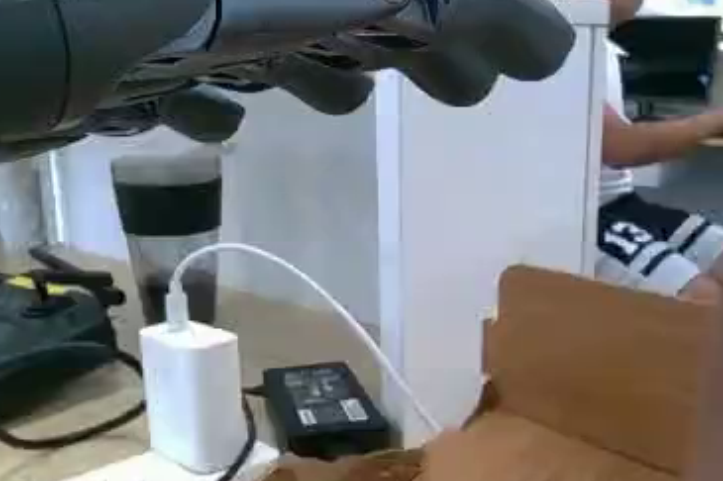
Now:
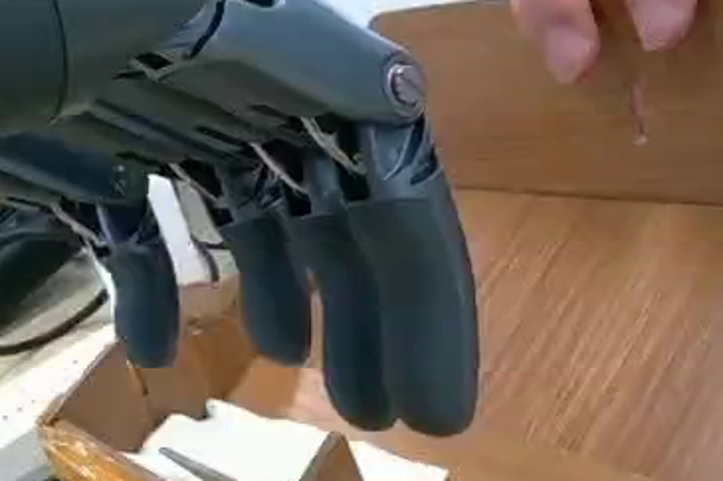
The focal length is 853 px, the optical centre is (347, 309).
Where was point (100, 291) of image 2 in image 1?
[136, 405]
